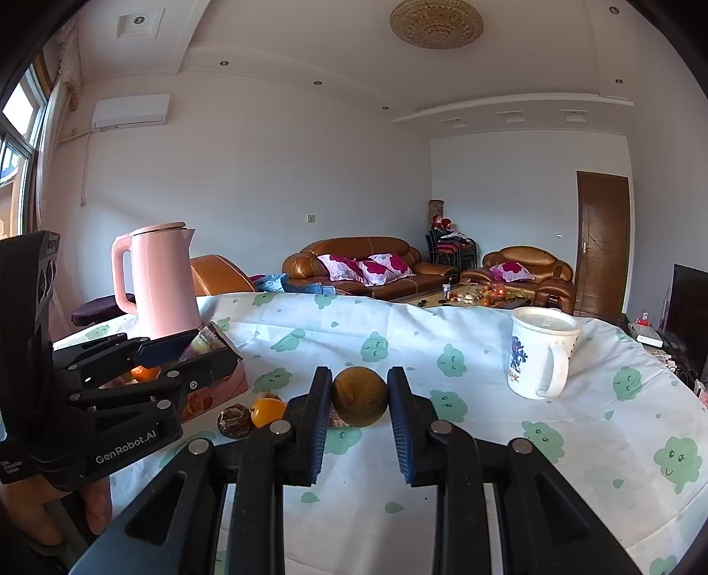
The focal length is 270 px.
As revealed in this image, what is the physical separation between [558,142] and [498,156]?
1078 millimetres

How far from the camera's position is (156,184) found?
1796mm

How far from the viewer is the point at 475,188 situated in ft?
12.69

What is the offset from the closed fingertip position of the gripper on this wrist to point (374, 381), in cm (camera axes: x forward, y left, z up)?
(-1.7, -0.6, 0.4)

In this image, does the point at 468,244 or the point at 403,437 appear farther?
the point at 468,244

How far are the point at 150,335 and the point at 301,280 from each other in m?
2.16

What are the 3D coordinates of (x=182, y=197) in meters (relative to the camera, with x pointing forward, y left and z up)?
(2.011, 1.642, 0.999)

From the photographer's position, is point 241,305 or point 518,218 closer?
point 241,305

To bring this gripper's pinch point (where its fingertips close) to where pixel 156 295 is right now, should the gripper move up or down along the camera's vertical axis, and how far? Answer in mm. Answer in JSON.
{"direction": "up", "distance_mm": 54}

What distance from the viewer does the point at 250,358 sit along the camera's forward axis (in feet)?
1.31

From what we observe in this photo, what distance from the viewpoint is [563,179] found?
2.79 metres

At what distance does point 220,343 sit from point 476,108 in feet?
13.62

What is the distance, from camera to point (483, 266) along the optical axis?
366.4cm

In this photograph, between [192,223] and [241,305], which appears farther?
[192,223]

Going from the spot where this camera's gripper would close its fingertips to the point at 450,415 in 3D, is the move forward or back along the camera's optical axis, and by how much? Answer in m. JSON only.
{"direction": "forward", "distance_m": 0.130}

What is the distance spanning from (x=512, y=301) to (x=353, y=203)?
7.695 feet

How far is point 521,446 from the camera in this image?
0.06m

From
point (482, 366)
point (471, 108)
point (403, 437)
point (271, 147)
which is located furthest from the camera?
point (471, 108)

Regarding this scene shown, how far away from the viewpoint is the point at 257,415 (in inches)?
8.95

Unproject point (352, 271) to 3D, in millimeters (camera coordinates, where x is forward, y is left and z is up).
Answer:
(2645, 46, 321)

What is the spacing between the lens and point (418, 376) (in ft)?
1.14

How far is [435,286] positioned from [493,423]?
3.04m

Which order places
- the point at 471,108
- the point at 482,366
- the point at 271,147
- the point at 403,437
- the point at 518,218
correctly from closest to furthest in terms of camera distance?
1. the point at 403,437
2. the point at 482,366
3. the point at 271,147
4. the point at 471,108
5. the point at 518,218

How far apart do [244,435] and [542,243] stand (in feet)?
14.05

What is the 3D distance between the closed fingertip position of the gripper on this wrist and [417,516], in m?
0.12

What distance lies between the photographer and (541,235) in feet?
10.65

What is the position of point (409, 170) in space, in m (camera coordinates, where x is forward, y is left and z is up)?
(3.997, -0.845, 2.188)
